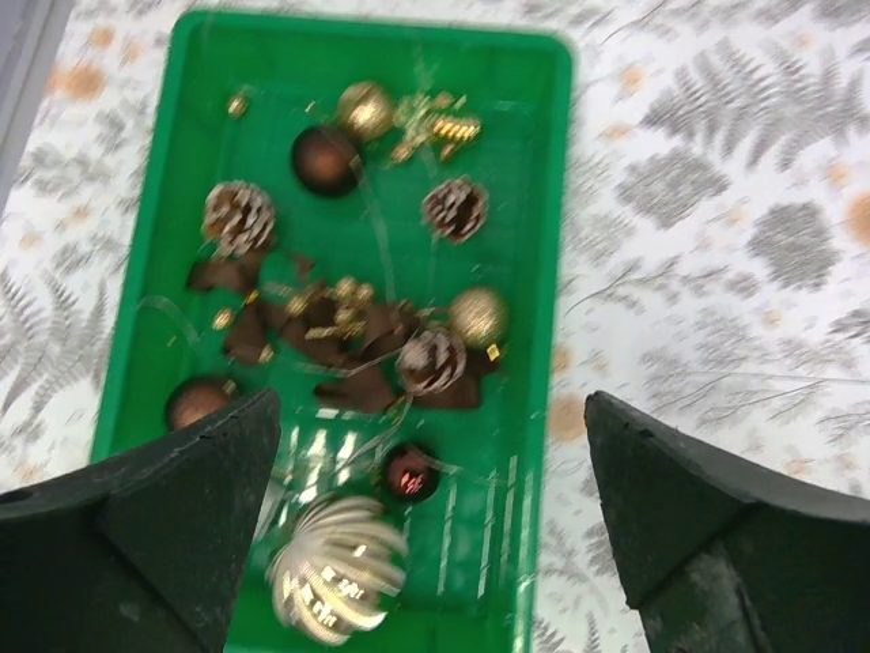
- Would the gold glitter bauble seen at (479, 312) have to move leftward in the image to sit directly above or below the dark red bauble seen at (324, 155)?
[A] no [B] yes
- [B]
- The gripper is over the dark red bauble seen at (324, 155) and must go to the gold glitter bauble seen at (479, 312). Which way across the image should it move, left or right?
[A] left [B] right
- [B]
